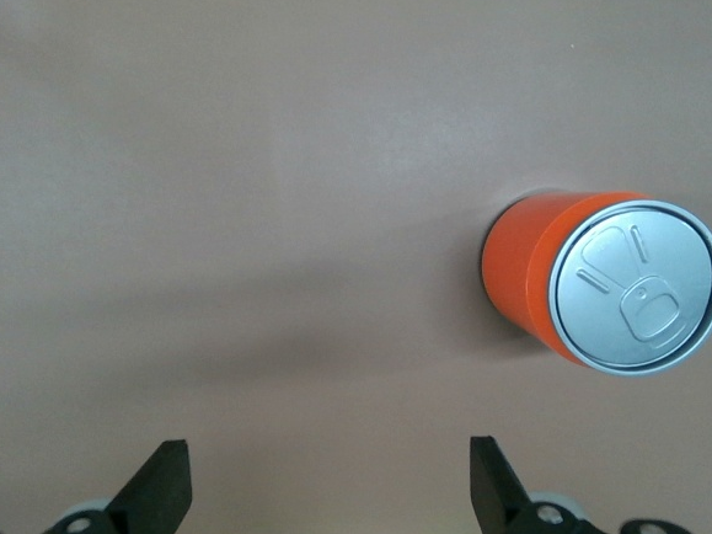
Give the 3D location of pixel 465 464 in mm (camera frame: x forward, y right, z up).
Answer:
(678, 158, -285)

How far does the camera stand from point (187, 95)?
602 millimetres

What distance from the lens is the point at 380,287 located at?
0.639m

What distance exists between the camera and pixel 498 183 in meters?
0.618

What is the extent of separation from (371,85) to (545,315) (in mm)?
352

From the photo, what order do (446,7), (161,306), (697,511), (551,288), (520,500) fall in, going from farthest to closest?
(697,511), (161,306), (446,7), (551,288), (520,500)

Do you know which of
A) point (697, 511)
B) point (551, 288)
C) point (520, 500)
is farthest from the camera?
point (697, 511)

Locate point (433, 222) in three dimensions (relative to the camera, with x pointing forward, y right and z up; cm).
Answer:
(62.6, 10.2, 5.9)

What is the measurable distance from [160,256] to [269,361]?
20.2 cm

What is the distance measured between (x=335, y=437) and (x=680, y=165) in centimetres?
59.2

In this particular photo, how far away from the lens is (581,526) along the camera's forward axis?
0.324ft

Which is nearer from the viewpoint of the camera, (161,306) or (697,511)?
(161,306)

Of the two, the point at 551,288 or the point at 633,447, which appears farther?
the point at 633,447

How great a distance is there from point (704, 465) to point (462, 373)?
0.385 meters

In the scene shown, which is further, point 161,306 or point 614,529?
point 614,529

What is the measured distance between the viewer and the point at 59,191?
0.620m

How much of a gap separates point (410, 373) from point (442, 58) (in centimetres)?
41.5

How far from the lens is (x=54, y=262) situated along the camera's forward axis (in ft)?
2.080

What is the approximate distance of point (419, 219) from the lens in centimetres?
62.5

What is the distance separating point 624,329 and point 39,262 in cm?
70.2

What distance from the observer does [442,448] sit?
0.675 meters

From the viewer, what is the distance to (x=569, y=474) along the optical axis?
68.0cm

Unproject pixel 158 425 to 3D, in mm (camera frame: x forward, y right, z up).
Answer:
(670, -279, -223)
